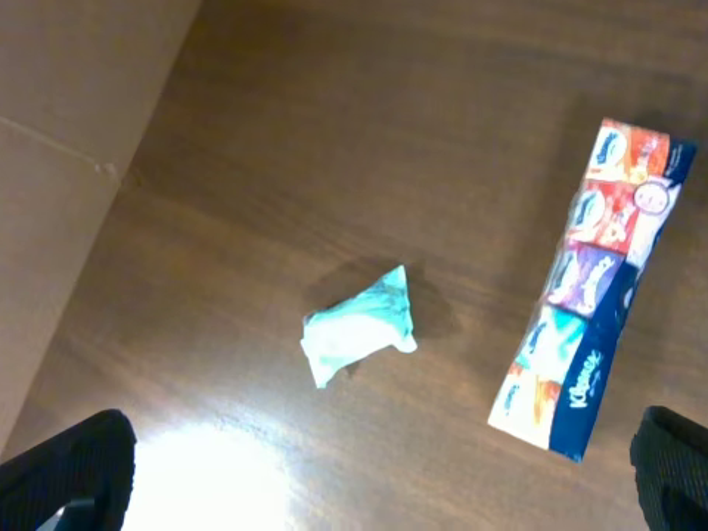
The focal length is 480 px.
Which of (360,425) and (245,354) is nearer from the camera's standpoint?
(360,425)

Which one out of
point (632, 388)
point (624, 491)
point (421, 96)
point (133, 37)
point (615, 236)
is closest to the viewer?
point (624, 491)

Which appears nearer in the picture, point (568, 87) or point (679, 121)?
point (679, 121)

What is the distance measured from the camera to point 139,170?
630 mm

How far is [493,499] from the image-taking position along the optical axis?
1.321 ft

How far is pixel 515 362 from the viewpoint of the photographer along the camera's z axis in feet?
1.213

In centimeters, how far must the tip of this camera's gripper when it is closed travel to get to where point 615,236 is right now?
32.3

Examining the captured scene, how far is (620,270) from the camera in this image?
0.343m

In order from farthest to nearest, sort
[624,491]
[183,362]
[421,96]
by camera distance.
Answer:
[183,362] → [421,96] → [624,491]

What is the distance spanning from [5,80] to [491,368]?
544 millimetres

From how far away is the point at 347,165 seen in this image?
520 mm

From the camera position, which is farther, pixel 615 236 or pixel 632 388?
pixel 632 388

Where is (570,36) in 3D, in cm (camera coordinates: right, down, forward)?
(21.5, -22.8, 45.5)

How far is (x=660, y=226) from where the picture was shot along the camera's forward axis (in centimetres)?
34.4

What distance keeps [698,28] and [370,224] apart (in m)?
0.359

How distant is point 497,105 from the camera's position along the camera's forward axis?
470mm

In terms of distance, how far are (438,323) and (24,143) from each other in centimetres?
46.8

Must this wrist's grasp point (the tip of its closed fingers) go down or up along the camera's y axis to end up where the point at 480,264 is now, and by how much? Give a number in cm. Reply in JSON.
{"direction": "up", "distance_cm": 3.5}

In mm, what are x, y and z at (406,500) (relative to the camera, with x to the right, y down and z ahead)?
(48, 214, 431)

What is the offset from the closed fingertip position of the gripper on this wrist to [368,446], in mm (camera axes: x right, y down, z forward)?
(5, 137, 359)

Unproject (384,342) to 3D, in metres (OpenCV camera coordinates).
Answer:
(0.028, 0.071, 0.437)

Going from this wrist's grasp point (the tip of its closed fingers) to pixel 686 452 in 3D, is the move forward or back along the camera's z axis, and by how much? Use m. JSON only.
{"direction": "back", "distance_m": 0.025}

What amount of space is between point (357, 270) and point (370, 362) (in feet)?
0.305

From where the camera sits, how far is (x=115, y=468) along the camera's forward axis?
0.260ft

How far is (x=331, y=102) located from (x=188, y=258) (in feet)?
0.799

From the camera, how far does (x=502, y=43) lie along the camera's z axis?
48.1 cm

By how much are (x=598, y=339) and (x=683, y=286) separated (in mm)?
108
